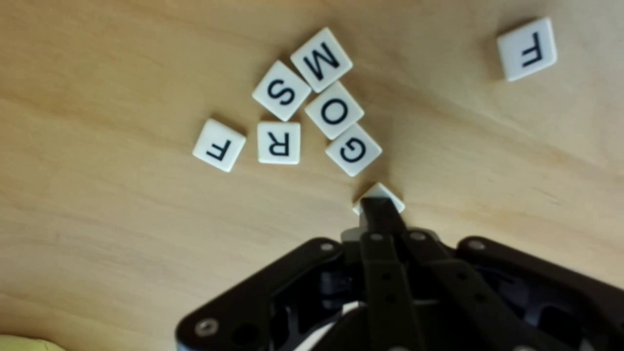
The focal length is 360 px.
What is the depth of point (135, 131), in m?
0.160
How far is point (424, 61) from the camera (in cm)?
14.4
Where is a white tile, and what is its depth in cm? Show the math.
Position in the image: (527, 50)
Edge pixels: (519, 28), (537, 71)
Apparent size = √((537 − 519)² + (71 − 28)²) = 47 px
Real size ≈ 1.8 cm
Distance = focal length × real size ÷ apparent size = 360 × 1.8 ÷ 47 = 13.8 cm
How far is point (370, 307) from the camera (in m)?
0.085
